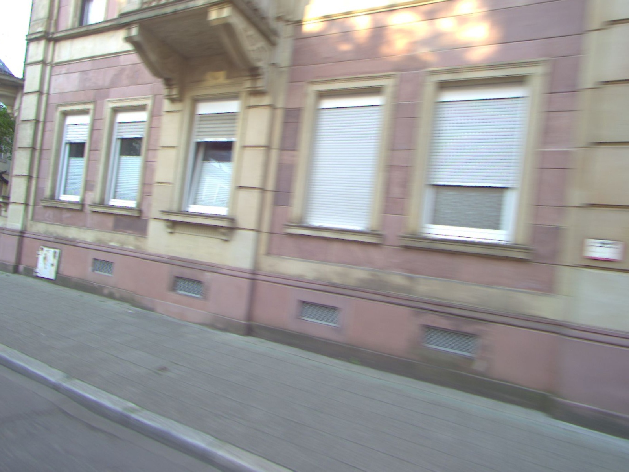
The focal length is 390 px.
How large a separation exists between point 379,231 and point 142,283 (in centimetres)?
416

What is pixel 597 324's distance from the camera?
12.9ft

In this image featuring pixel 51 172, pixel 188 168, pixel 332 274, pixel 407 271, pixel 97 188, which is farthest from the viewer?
pixel 51 172

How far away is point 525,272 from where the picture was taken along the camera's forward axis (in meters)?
4.37

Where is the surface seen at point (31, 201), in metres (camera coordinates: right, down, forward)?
(-6.30, -0.74, 8.40)

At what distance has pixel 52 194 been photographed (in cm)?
824

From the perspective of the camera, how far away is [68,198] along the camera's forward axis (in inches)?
324

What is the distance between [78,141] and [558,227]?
8800 mm

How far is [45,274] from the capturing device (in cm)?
777

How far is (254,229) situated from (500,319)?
3393mm

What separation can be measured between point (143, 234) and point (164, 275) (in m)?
1.11

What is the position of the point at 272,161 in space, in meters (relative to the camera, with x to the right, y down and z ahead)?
(-0.63, -1.07, 5.80)

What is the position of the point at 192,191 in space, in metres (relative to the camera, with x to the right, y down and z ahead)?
(-2.10, -0.73, 6.63)

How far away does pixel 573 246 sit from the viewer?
4153 mm

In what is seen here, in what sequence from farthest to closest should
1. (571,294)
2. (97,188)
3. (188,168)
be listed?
(97,188) > (188,168) > (571,294)

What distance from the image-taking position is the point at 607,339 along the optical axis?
12.6ft

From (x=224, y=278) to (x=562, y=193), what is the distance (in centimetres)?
443

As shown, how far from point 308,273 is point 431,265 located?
5.38ft

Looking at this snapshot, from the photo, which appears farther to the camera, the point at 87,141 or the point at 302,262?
the point at 87,141

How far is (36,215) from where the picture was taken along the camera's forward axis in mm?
8347

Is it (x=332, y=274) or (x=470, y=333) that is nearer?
(x=470, y=333)

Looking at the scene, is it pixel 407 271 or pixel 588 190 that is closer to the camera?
pixel 588 190

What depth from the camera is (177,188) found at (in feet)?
21.1
